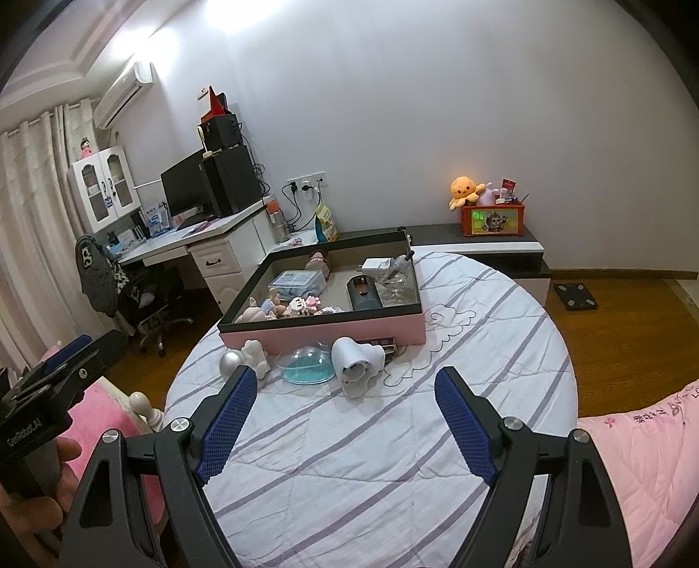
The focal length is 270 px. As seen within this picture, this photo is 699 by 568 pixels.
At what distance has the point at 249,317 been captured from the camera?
0.388 meters

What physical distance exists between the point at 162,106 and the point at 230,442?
93.90 inches

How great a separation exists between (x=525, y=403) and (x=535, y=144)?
1485 mm

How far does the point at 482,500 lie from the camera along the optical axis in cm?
14.8

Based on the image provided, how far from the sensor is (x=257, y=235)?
4.732 ft

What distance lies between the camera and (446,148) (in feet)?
3.865

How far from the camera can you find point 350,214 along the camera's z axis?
154.2 cm

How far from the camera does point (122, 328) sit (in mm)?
1910

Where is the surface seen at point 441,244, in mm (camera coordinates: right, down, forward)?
(461, -263, 1208)

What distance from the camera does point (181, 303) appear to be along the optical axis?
220.7 cm

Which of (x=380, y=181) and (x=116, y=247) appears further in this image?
(x=116, y=247)

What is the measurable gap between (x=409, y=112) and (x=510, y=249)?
85.4 centimetres

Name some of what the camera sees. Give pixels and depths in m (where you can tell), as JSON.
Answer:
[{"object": "red toy box", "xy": [492, 220], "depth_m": 1.134}, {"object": "pink blanket", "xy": [647, 459]}, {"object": "scale", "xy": [574, 296], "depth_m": 1.172}]

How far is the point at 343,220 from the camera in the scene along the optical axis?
157.2 cm

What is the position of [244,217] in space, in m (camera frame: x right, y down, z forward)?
(-0.530, -0.435, 1.319)

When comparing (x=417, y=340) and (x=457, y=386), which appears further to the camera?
(x=417, y=340)

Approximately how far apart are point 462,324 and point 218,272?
1321 millimetres

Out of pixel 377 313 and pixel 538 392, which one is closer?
pixel 538 392
